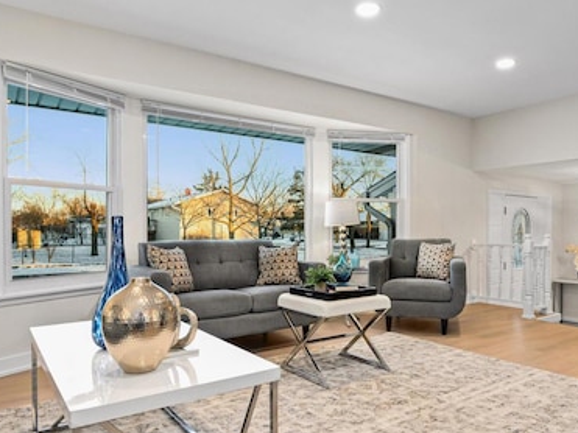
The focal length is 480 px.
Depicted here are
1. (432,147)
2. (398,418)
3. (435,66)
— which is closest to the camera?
(398,418)

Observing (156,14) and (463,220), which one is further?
(463,220)

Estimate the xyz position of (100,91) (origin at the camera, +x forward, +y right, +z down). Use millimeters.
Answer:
(4099, -1516, -1013)

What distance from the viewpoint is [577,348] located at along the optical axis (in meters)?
3.83

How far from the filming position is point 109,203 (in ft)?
14.1

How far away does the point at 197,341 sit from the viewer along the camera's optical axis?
2.03 meters

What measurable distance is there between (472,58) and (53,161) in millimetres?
3625

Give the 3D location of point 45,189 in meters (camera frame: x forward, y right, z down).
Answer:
(3.90, -1.86, -0.20)

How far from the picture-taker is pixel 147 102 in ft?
14.7

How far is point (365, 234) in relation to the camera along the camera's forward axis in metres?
5.86

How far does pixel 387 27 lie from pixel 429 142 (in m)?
2.56

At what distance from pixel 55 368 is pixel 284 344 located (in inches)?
102

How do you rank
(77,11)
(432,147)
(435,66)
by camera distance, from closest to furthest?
(77,11), (435,66), (432,147)

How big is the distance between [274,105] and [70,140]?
1.82m

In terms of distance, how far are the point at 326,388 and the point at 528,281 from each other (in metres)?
3.38

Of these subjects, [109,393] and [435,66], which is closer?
[109,393]

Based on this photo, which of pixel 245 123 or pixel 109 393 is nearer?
pixel 109 393

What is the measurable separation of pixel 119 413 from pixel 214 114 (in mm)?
3796

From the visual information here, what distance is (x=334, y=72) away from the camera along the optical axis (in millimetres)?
4713

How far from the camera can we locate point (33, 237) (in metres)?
3.81

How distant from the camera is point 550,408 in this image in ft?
8.31

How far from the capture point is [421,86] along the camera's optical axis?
5091 mm

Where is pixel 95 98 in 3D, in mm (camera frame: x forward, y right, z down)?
(4084, -1548, -946)
